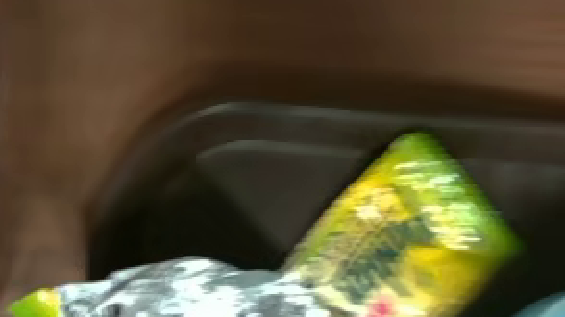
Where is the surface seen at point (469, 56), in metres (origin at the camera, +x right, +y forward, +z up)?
(0.068, 0.228, 0.037)

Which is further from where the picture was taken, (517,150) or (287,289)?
(517,150)

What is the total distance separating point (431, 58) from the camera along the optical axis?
0.745 ft

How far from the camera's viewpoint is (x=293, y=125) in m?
0.220

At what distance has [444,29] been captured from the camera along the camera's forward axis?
0.229 metres

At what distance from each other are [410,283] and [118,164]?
0.353ft

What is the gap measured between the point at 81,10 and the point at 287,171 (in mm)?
88

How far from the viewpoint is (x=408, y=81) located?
226mm

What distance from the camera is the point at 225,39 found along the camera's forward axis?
0.735 feet

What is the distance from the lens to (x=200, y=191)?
0.217 metres

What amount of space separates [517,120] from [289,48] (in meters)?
0.087

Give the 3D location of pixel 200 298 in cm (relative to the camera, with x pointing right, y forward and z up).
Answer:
(-2.4, 18.3, -4.2)

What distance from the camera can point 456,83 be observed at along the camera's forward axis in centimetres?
22.7

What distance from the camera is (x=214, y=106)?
8.66 inches

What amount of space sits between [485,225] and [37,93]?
0.160 metres

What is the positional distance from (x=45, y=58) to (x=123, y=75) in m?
0.026

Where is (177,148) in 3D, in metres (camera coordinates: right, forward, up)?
(-0.035, 0.217, 0.003)

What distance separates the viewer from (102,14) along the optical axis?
222 mm

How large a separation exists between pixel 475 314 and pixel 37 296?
145mm
